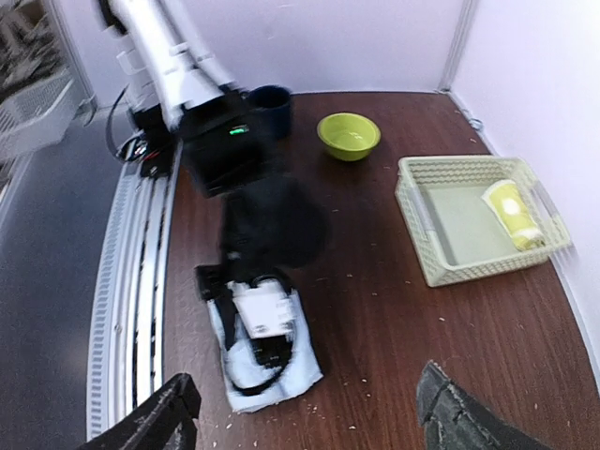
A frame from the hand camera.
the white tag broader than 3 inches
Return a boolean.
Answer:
false
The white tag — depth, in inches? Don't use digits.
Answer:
twelve inches
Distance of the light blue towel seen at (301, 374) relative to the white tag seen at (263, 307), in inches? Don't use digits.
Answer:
six inches
